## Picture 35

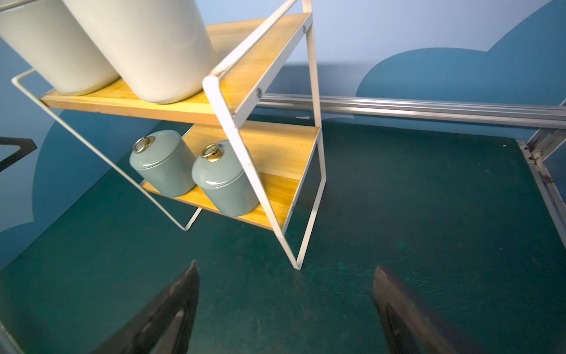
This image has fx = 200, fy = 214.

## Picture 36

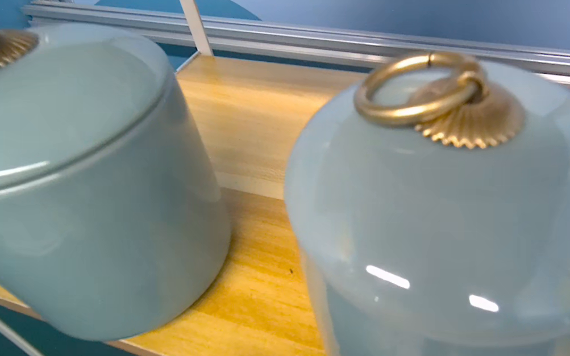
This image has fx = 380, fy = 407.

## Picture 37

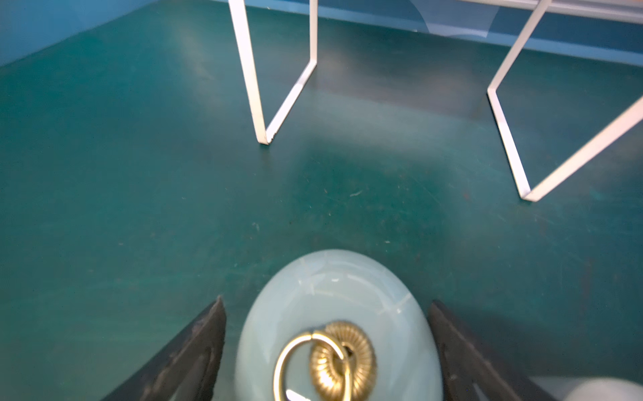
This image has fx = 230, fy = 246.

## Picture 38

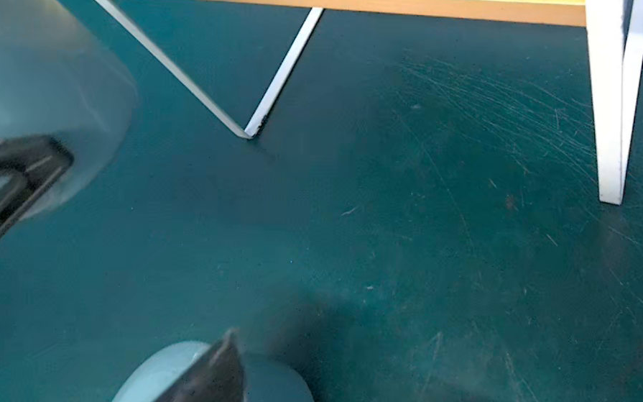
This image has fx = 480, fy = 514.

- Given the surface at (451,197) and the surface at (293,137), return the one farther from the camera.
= surface at (293,137)
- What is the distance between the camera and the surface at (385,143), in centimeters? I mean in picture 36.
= 8.2
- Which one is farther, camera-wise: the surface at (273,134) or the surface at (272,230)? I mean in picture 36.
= surface at (273,134)
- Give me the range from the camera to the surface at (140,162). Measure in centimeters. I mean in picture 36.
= 12.4
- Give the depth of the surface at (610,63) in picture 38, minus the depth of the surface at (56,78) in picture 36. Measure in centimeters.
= 3.4
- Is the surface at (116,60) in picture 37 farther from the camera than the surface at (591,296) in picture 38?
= yes
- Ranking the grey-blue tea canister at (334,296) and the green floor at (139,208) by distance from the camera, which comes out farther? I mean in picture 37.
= green floor
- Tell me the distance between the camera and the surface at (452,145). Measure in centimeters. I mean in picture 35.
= 48.8
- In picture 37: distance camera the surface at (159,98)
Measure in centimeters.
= 32.3
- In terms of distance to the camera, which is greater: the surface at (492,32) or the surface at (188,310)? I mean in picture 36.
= surface at (492,32)
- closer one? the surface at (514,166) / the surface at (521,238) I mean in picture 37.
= surface at (521,238)
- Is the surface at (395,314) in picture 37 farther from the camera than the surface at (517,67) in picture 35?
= no
